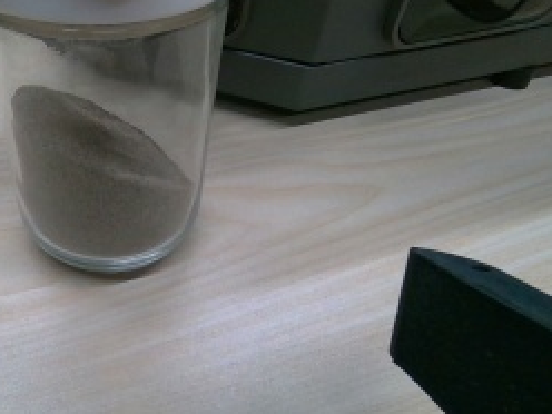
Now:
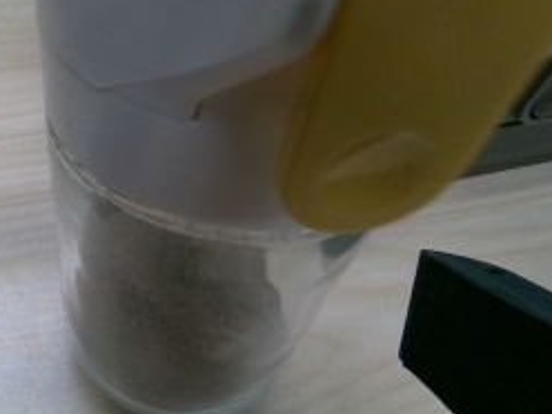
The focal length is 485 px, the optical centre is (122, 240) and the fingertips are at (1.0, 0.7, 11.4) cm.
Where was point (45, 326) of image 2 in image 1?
[8, 224]
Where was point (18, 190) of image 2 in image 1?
out of view
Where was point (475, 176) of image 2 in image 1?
[380, 109]
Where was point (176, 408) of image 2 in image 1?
[114, 252]
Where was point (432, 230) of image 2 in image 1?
[340, 147]
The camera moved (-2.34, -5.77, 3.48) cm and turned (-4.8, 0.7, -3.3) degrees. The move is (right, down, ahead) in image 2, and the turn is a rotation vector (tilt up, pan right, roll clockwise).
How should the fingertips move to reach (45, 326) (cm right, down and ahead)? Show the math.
Same point in image 1: (8, 224)
Lens distortion: small
Without the rotation = (8, 224) rotated by (4.8, -0.7, 3.3) degrees = (3, 176)
Parallax in y = 176 - 326 = -150 px
Pixels from centre = 176 - 240 = -64 px
Depth = (focal length * move down - pixels from centre * move ahead) / parallax = (485 * (-5.77) - (-64) * 3.48) / (-150) = (-2798.45 - (-222.72)) / (-150) = -2575.73 / (-150) = 17.2 cm
Right of the camera = (x - centre x) * depth / focal length = (45 - 122) * 17.2 / 485 = -2.7 cm
Down from the camera = (y - centre y) * depth / focal length = (326 - 240) * 17.2 / 485 = 3.0 cm
From the fingertips = (right, down, depth) - fingertips = (-2.7, 3.0, 17.2) - (1.0, 0.7, 11.4) = (-3.7, 2.3, 5.8) cm
Between the fingers? no
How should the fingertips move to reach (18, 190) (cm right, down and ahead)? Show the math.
Same point in image 1: out of view, so can't triangulate
Depth by eye: about 21.6 cm
Right of the camera = (x - centre x) * depth / focal length = (18 - 122) * 21.6 / 485 = -4.6 cm
Down from the camera = (y - centre y) * depth / focal length = (190 - 240) * 21.6 / 485 = -2.2 cm
From the fingertips = (right, down, depth) - fingertips = (-4.6, -2.2, 21.6) - (1.0, 0.7, 11.4) = (-5.6, -2.9, 10.2) cm
Between the fingers? no
